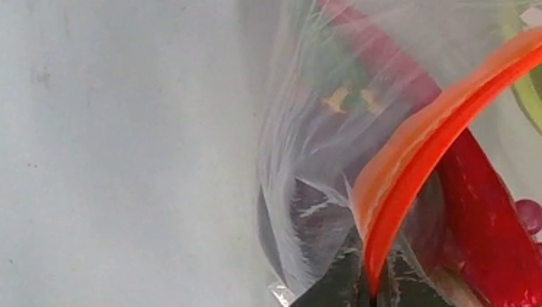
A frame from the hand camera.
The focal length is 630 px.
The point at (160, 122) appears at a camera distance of 13.9 inches.
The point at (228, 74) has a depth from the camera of 13.8 inches.
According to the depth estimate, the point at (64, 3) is 13.8 inches from the camera.
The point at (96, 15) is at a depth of 13.8 inches.
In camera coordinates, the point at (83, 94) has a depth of 13.9 inches.
